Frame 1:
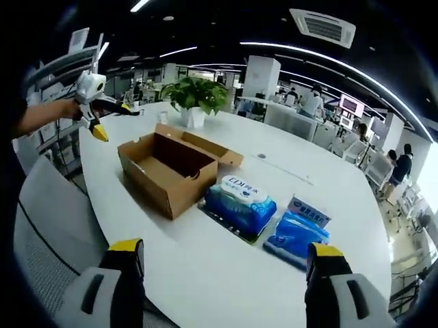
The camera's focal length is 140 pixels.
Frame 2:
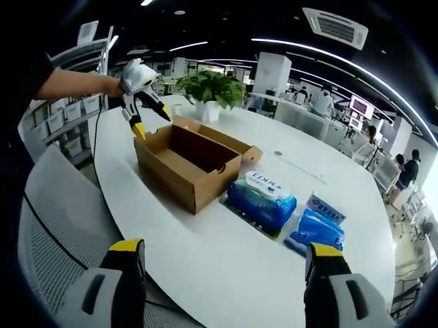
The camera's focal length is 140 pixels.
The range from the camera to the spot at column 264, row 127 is 85.2 cm.
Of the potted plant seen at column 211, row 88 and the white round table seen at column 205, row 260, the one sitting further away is the potted plant.
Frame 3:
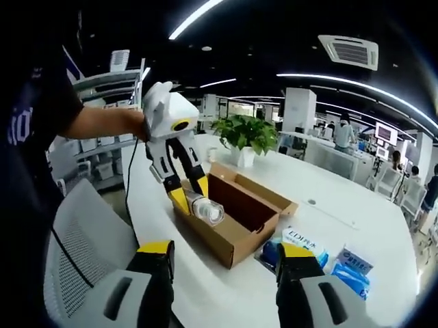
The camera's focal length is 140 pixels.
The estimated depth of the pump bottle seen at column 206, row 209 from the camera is 19.4 cm.
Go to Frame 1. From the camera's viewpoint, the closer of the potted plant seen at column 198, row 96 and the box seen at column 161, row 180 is the box.
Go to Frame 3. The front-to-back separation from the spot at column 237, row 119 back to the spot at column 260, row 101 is 483.5 cm.
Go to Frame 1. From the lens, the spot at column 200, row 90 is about 64.4 cm away.
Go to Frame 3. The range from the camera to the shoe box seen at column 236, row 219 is 42.7 cm.
